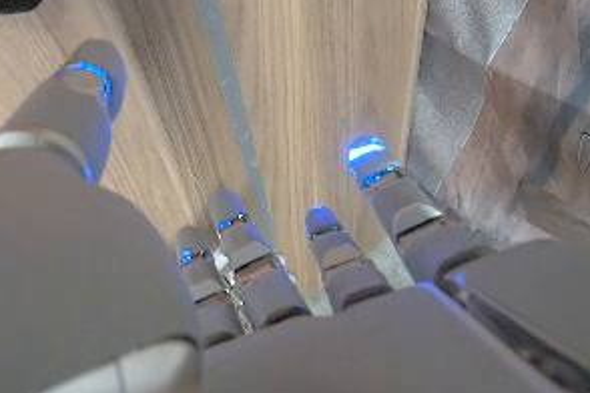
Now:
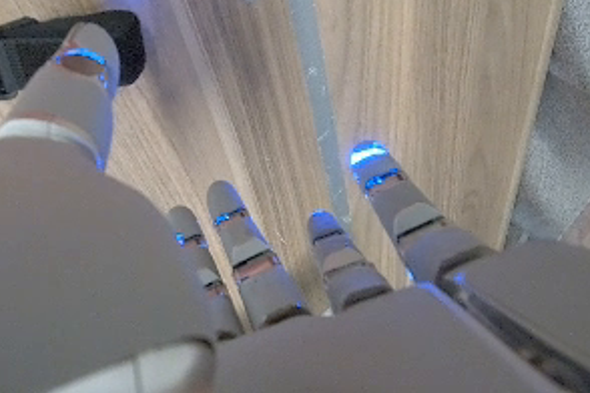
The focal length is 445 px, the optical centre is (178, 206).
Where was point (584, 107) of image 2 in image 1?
[454, 62]
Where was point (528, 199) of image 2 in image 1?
[417, 149]
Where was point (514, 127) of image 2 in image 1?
[401, 81]
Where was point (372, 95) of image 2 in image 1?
[268, 44]
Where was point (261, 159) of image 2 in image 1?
[170, 100]
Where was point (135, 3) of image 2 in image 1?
out of view
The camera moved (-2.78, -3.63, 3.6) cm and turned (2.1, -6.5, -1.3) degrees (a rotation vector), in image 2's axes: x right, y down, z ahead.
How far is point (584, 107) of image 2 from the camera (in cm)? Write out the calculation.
In image 1: (454, 62)
Lens distortion: small, but non-square pixels can throw off triangulation
Depth ≈ 44.6 cm
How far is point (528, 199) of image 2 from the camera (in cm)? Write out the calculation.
In image 1: (417, 149)
Lens distortion: small
With the camera's turn undone = (417, 149) rotated by (-2.1, 6.5, 1.3) degrees = (487, 168)
Disparity in x = 487 − 528 = -41 px
Pixels from centre = 487 − 178 = 309 px
Depth = (focal length × move right − pixels from centre × move ahead) ÷ disparity = (445 × (-2.78) − 309 × 3.6) ÷ (-41) = (-1237.1 − 1112.4) ÷ (-41) = -2349.5 ÷ (-41) = 57.3 cm
